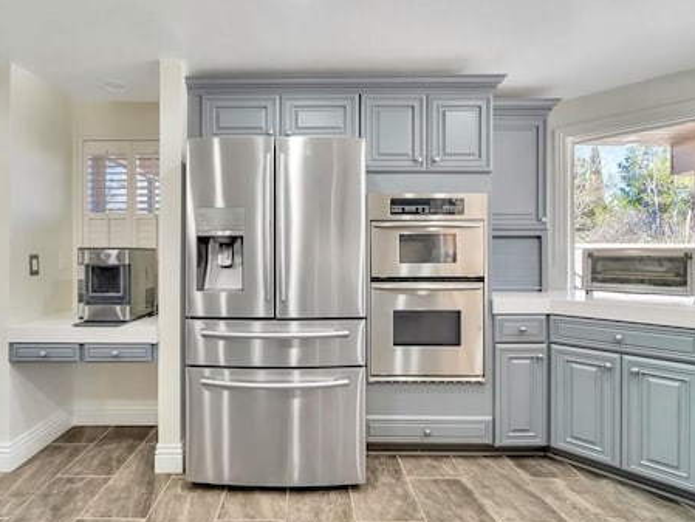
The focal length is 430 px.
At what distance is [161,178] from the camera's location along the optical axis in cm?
247

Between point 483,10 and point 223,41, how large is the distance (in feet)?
4.34

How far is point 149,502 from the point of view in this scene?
218cm

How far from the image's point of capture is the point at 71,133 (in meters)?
3.09

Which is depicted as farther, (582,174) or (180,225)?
(582,174)

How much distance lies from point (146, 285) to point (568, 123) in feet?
10.8

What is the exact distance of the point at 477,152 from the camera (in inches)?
111

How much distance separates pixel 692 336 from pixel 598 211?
50.7 inches

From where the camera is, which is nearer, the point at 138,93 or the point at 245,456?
the point at 245,456

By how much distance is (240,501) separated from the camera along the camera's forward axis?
2.24m

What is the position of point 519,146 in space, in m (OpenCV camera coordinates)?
(1.21, -0.82, 3.19)

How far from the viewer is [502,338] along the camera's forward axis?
2.82m

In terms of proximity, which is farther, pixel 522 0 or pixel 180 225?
pixel 180 225

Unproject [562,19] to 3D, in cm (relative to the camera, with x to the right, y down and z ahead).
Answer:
(106, -120, 223)

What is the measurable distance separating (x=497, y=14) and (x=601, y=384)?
2092 millimetres

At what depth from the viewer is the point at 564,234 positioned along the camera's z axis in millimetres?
3435

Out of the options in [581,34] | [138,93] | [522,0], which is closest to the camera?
[522,0]

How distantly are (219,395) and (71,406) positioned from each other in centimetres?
167

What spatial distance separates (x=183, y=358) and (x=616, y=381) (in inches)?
97.1

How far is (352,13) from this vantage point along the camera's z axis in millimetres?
2039

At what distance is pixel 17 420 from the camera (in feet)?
8.20

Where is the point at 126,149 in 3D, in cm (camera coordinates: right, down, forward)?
(-173, -87, 316)

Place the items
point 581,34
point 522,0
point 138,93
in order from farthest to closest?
1. point 138,93
2. point 581,34
3. point 522,0
